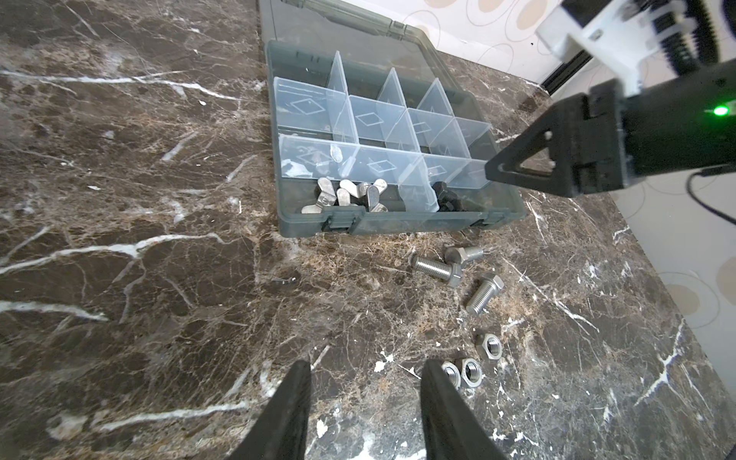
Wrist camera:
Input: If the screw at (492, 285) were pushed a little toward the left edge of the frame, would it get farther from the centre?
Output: no
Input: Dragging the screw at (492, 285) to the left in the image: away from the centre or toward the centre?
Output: toward the centre
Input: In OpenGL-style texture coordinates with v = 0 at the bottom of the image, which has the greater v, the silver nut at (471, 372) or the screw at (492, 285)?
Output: the screw
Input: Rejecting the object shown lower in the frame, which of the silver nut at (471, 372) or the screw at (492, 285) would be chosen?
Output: the screw
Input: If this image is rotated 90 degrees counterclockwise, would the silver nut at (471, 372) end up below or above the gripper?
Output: above
